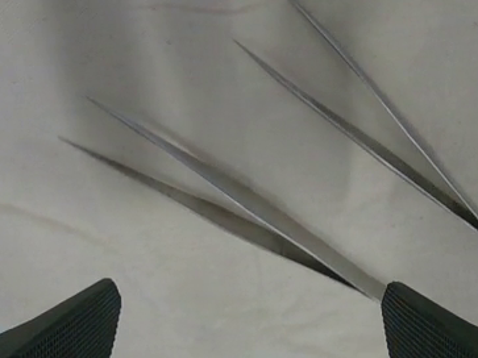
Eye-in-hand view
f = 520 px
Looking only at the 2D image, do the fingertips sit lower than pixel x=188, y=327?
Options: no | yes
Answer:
no
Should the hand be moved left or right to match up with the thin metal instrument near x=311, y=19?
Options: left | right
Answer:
right
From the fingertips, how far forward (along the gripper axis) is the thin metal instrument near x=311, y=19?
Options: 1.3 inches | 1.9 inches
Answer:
1.3 inches
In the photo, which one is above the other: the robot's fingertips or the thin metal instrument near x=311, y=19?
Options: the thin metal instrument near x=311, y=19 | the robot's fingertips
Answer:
the thin metal instrument near x=311, y=19
